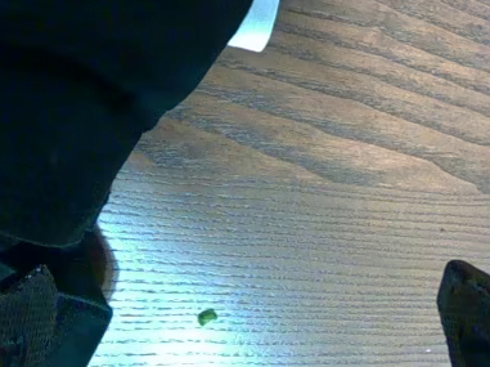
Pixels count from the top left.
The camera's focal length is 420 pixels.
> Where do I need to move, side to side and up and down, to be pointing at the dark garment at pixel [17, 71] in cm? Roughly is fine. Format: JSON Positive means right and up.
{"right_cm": -6, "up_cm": 4}
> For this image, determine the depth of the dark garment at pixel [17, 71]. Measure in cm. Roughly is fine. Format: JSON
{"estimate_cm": 12}
